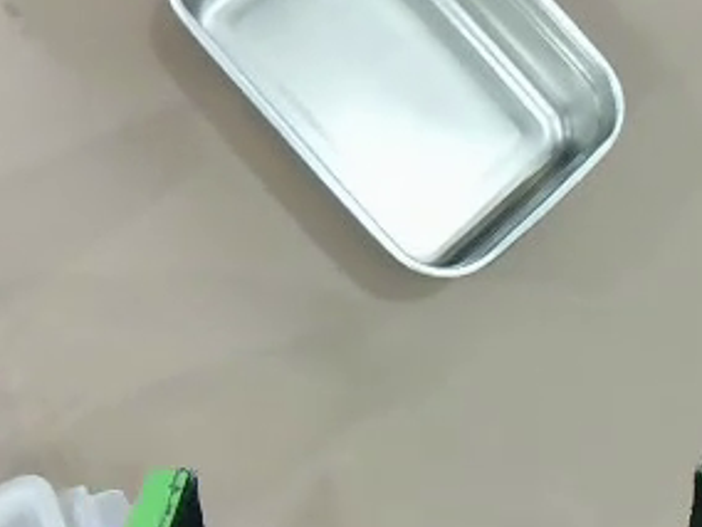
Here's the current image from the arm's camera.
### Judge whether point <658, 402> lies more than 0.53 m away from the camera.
no

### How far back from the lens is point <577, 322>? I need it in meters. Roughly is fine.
approx. 0.41 m

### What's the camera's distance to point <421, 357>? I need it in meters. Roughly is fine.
approx. 0.40 m

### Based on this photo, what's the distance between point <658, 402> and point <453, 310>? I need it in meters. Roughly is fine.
approx. 0.11 m

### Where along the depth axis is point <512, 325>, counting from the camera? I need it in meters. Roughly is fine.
approx. 0.41 m

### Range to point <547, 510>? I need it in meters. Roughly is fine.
approx. 0.40 m

